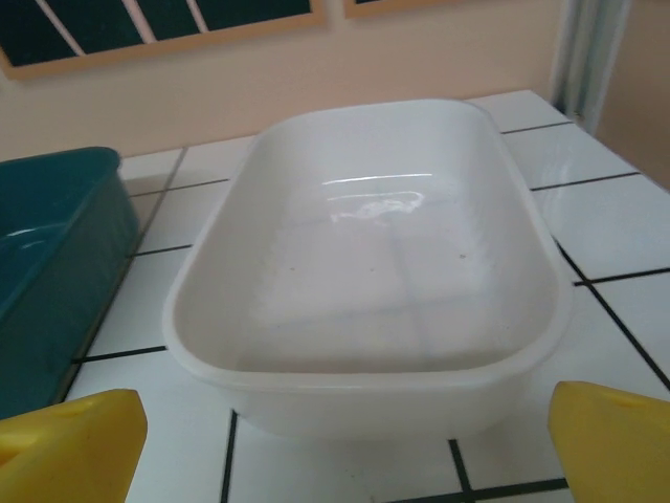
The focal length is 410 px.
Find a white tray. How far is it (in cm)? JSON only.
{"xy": [375, 264], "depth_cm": 27.2}
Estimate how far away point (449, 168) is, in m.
0.330
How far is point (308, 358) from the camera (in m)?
0.222
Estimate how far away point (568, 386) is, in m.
0.085
